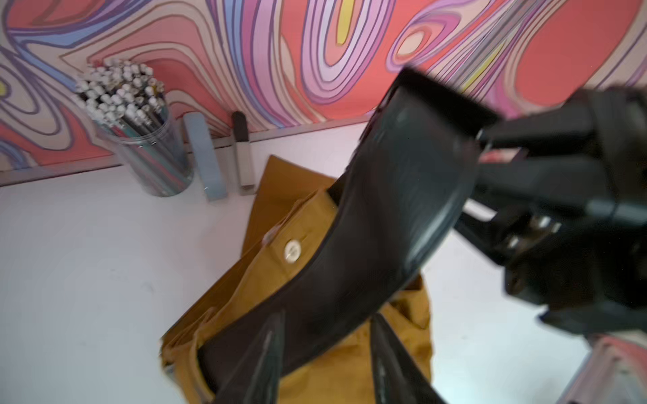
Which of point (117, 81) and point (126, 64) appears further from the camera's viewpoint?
point (126, 64)

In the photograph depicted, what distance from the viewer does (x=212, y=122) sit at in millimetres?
453

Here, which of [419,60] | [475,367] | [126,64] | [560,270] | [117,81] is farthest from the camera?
[419,60]

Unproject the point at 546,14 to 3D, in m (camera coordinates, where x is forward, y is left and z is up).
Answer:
(0.520, -0.510, 0.398)

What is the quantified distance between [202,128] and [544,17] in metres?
0.79

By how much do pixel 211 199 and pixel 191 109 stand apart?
160 millimetres

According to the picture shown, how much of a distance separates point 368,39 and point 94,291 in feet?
2.03

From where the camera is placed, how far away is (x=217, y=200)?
1.349 ft

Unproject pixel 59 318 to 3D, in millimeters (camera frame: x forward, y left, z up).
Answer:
(299, 351, -148)

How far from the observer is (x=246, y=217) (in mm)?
426

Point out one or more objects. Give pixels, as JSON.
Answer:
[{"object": "belt", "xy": [402, 175]}]

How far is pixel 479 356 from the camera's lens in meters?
0.45

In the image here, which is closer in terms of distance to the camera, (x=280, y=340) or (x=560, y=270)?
(x=280, y=340)

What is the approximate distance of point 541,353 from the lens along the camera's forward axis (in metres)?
0.49

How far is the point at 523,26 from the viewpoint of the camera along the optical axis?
1.834ft

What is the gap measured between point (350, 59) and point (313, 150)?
19.9cm

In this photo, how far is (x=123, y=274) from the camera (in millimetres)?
337

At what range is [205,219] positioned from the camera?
0.40m
